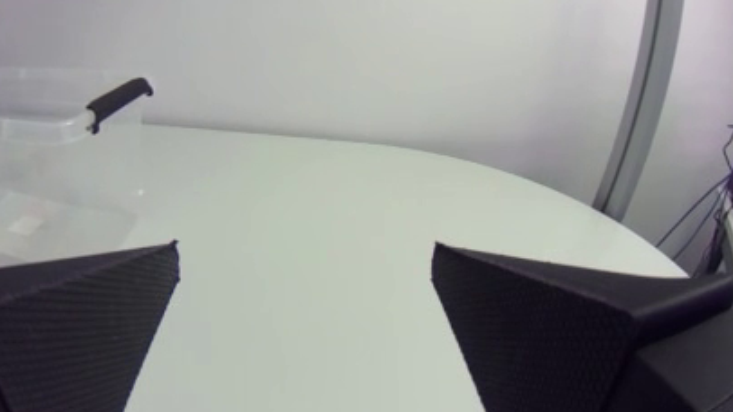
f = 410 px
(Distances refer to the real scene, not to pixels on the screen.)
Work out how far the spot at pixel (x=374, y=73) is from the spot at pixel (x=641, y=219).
0.860 m
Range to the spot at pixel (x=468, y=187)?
0.676 m
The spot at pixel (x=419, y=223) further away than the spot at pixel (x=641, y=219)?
no
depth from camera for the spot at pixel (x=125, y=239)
0.413 m
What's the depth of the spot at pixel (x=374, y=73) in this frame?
0.729 m
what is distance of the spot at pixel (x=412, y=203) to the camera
0.601 m
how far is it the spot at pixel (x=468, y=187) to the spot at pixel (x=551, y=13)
0.398 m
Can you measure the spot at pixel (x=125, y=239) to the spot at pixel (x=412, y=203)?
0.392 m
